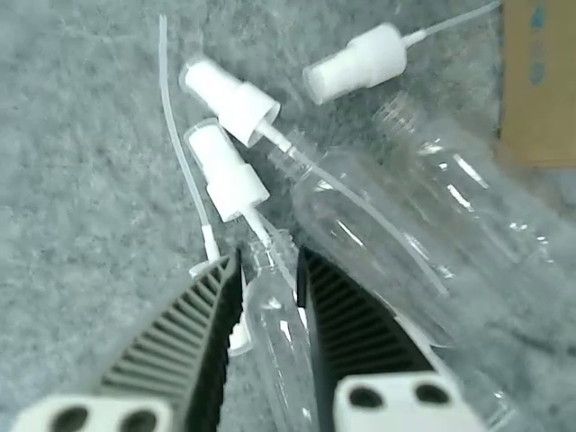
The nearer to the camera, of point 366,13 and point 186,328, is point 186,328.
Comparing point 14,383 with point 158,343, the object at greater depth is point 14,383.
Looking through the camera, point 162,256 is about 18.9 cm away.
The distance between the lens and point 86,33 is 18.3 cm.
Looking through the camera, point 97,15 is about 18.3 cm away.
